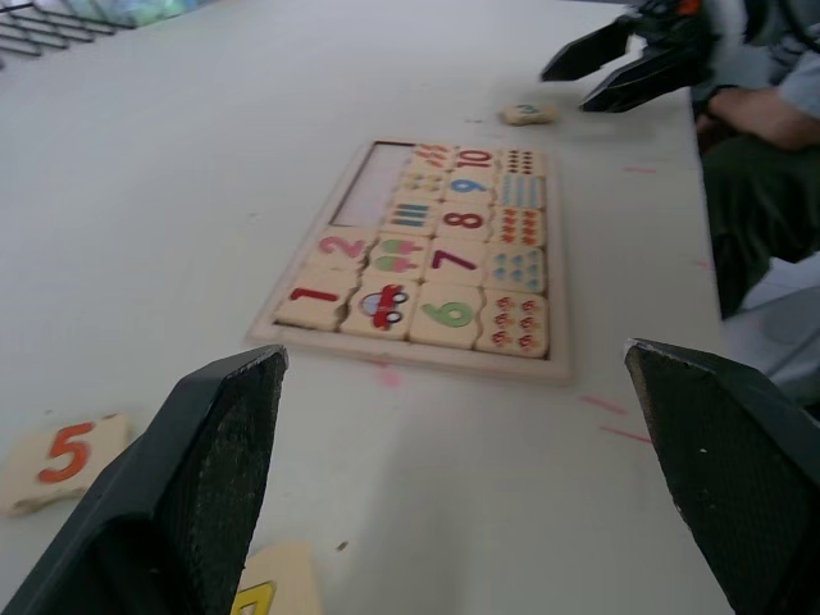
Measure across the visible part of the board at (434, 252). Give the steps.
True size ≈ 12.7 cm
Edges: (305, 237), (563, 268)
Size in pixels = √((563 − 305)² + (268 − 237)²) = 260 px
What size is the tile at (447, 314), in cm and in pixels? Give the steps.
True size ≈ 2.6 cm
Edges: (415, 311), (476, 318)
Size in pixels = √((476 − 415)² + (318 − 311)²) = 61 px
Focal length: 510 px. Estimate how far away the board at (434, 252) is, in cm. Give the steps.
Depth = focal length × true size / size in pixels = 510 × 12.7 / 260 = 24.9 cm
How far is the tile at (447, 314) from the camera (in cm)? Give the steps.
Depth = focal length × true size / size in pixels = 510 × 2.6 / 61 = 21.7 cm
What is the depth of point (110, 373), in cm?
18.9
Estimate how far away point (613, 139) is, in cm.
35.2
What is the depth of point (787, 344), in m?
0.38
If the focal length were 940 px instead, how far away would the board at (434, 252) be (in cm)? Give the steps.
Depth = focal length × true size / size in pixels = 940 × 12.7 / 260 = 45.9 cm
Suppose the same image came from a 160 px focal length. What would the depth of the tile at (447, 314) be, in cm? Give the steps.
Depth = focal length × true size / size in pixels = 160 × 2.6 / 61 = 6.8 cm
